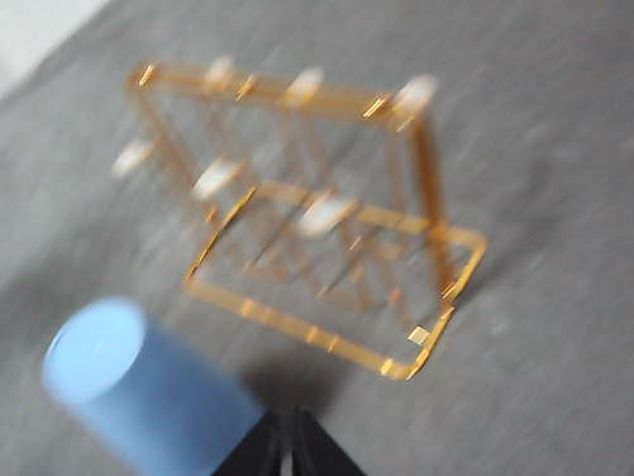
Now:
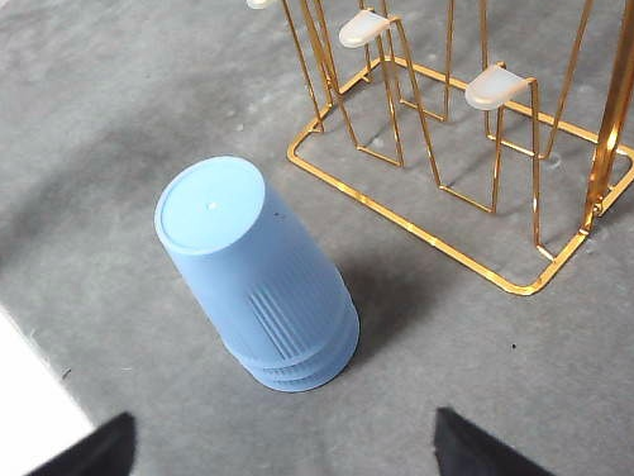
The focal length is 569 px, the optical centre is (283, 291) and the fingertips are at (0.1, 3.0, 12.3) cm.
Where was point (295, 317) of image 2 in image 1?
[201, 433]
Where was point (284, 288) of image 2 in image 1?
[183, 409]
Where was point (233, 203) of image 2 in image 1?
[114, 343]
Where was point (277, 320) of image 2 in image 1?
[184, 440]
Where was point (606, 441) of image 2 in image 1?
out of view
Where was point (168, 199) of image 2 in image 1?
[56, 348]
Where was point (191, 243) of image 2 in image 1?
[81, 386]
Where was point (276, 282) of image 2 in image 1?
[174, 406]
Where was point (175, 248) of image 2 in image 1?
[66, 393]
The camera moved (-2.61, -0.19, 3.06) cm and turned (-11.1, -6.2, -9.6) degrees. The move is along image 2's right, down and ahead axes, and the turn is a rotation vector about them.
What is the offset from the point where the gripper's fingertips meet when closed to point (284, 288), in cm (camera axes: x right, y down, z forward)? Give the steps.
Same point in image 1: (183, 409)
Lens distortion: small
With the camera's turn undone = (183, 409) rotated by (11.1, 6.2, 9.6) degrees = (238, 284)
Parallax in x = 238 − 284 = -46 px
Pixels from centre = 238 − 283 = -45 px
Depth = (focal length × move right − pixels from centre × move ahead) ÷ parallax = (569 × (-2.61) − (-45) × 3.06) ÷ (-46) = (-1485.09 − (-137.7)) ÷ (-46) = -1347.39 ÷ (-46) = 29.3 cm
Right of the camera = (x − centre x) × depth ÷ focal length = (284 − 283) × 29.3 ÷ 569 = 0.1 cm
Down from the camera = (y − centre y) × depth ÷ focal length = (288 − 291) × 29.3 ÷ 569 = -0.2 cm
Offset = (right, down, depth) − fingertips = (0.1, -0.2, 29.3) − (0.1, 3.0, 12.3) = (0.0, -3.2, 17.0) cm
If I closed now, would that point be between the fingertips? no
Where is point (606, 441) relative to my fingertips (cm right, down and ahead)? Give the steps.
Same point in image 1: out of view, so can't triangulate
Depth ≈ 29.9 cm
Right of the camera = (x − centre x) × depth ÷ focal length = (606 − 283) × 29.9 ÷ 569 = 17.0 cm
Down from the camera = (y − centre y) × depth ÷ focal length = (441 − 291) × 29.9 ÷ 569 = 7.9 cm
Offset = (right, down, depth) − fingertips = (17.0, 7.9, 29.9) − (0.1, 3.0, 12.3) = (16.9, 4.9, 17.6) cm
If I closed now, would that point be between the fingertips? no
